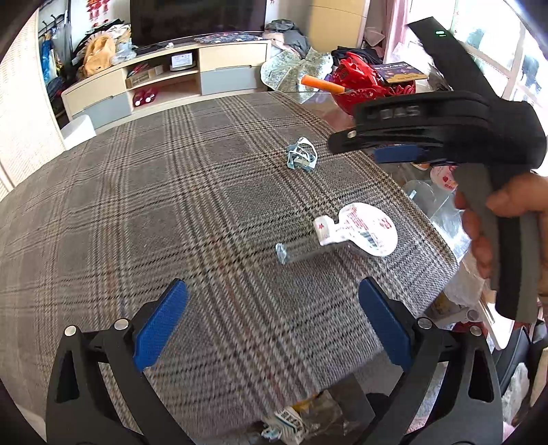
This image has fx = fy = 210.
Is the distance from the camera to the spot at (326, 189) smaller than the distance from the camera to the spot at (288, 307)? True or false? False.
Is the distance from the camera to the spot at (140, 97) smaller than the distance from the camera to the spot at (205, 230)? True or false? False.
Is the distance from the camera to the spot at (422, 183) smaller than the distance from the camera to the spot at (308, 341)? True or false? False.
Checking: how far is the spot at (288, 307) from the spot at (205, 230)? I'd say 4.3 inches.
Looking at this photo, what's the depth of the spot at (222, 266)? The camera is 7.2 inches from the spot at (222, 266).
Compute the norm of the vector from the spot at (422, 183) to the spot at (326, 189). My estimate is 9.5 inches.
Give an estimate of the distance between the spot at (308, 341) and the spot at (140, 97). Just about 64.9 inches.
